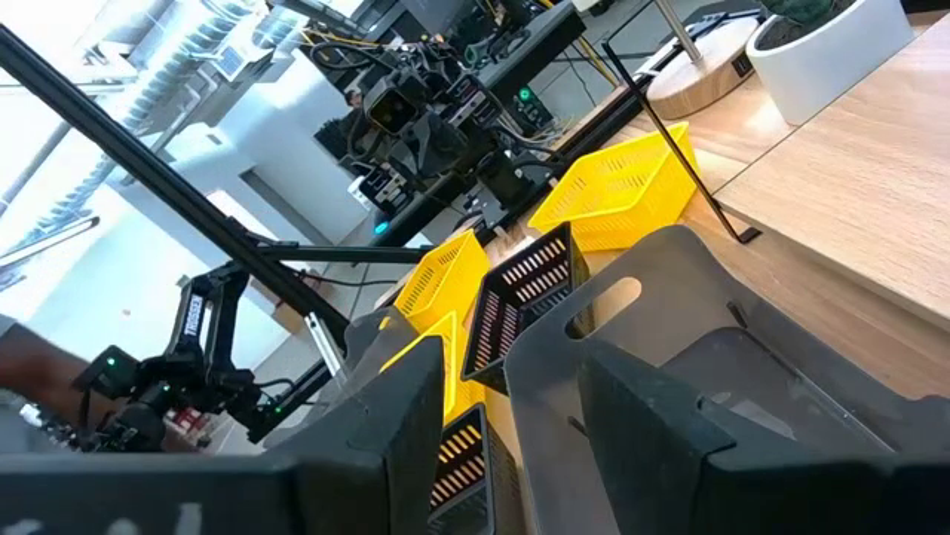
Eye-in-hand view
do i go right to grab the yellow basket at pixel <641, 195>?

Yes

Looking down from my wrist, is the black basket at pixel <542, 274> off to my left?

No

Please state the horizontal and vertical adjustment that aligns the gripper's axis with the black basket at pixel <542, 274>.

6.2 cm to the right; 12.4 cm down

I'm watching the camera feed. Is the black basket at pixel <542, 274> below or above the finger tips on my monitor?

Above

